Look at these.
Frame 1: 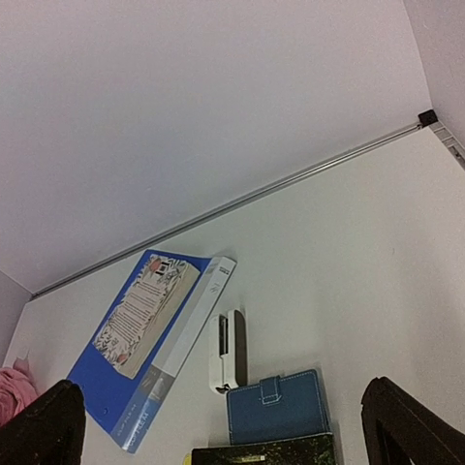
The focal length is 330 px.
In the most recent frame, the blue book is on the left.
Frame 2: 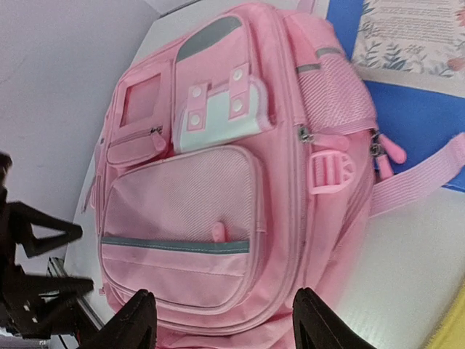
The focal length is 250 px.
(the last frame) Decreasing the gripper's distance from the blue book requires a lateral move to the right.
